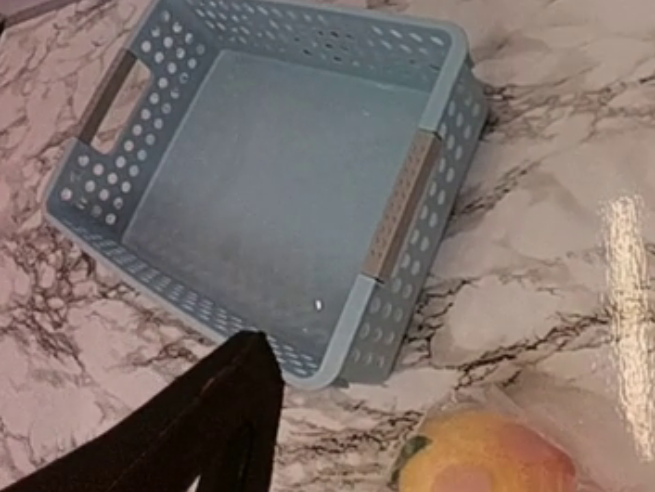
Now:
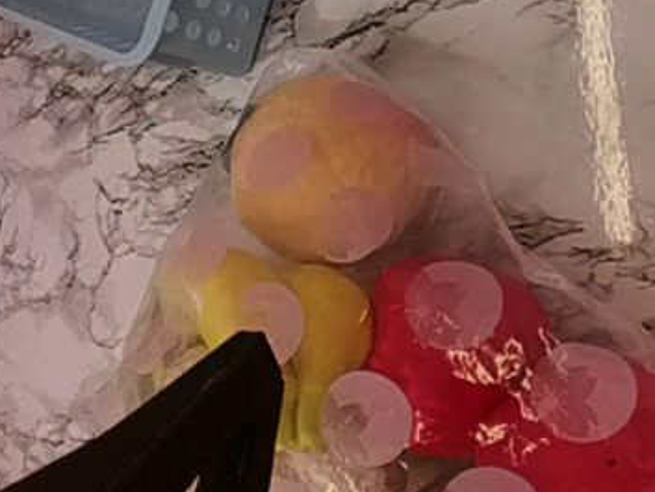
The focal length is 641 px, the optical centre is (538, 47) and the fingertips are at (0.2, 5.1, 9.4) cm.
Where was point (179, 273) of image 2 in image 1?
out of view
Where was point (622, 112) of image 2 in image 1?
out of view
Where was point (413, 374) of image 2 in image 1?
out of view
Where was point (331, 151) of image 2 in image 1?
[501, 482]
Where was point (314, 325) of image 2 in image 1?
out of view
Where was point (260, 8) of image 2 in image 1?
[401, 329]
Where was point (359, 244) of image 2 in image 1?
out of view
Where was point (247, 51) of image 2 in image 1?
[388, 364]
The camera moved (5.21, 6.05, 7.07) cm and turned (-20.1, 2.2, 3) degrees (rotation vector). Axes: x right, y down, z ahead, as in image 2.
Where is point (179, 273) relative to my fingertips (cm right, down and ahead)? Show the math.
Same point in image 1: out of view, so can't triangulate
Depth ≈ 18.5 cm
Right of the camera ≈ -12.2 cm
Down from the camera ≈ 7.7 cm
From the fingertips = (right, down, depth) - fingertips = (-12.2, 7.7, 18.5) - (0.2, 5.1, 9.4) = (-12.4, 2.6, 9.1) cm
Would closing now pinch that exact spot? no
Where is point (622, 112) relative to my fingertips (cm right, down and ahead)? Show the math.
Same point in image 1: out of view, so can't triangulate
Depth ≈ 26.0 cm
Right of the camera = (x - centre x) × depth / focal length = (622 - 538) × 26.0 / 641 = 3.4 cm
Down from the camera = (y - centre y) × depth / focal length = (112 - 47) × 26.0 / 641 = 2.6 cm
From the fingertips = (right, down, depth) - fingertips = (3.4, 2.6, 26.0) - (0.2, 5.1, 9.4) = (3.2, -2.5, 16.6) cm
Would closing now pinch that exact spot? no
